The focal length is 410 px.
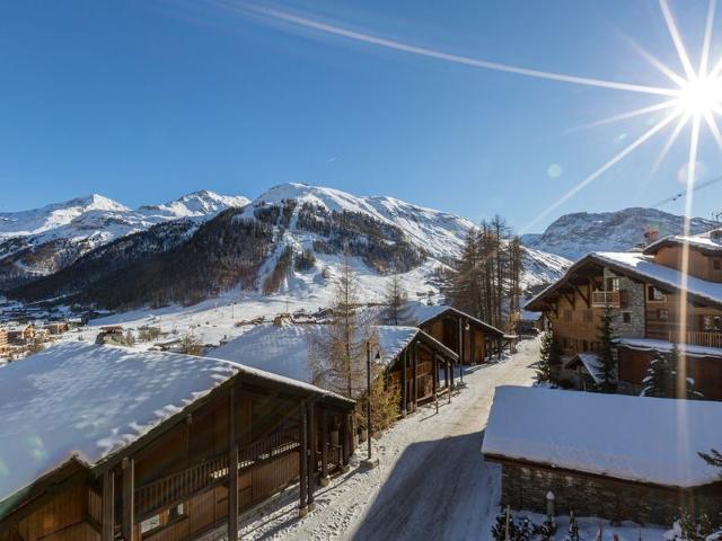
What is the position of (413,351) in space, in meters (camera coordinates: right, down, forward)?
(3.43, 5.27, 26.62)

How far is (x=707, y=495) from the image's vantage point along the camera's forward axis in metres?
11.4

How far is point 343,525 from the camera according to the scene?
44.5ft

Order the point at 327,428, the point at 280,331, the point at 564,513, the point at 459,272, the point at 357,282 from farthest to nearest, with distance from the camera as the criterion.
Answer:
1. the point at 459,272
2. the point at 280,331
3. the point at 357,282
4. the point at 327,428
5. the point at 564,513

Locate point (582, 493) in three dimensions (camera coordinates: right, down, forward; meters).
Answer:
(6.96, 6.99, 12.78)

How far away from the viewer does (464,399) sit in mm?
28297

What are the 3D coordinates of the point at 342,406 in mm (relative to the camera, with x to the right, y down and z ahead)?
(-764, 5579, 16719)

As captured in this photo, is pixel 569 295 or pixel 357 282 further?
pixel 569 295

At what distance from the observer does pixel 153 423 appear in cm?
914

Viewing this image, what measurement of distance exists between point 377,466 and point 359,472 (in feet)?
2.97

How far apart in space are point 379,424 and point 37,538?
1444cm

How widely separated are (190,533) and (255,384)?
4.88 meters

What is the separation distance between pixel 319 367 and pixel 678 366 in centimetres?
1718

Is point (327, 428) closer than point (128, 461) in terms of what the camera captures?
No

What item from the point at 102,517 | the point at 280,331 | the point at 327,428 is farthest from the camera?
the point at 280,331

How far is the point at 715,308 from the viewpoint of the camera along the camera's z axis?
64.3ft

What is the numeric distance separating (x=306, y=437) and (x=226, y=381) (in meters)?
5.54

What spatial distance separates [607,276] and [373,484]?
19.6 m

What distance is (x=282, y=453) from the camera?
48.5 feet

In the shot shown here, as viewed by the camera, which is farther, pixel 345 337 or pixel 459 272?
pixel 459 272

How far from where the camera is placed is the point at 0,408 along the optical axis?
426 inches

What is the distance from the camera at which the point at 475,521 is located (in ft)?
44.2

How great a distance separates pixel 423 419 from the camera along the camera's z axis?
79.4ft
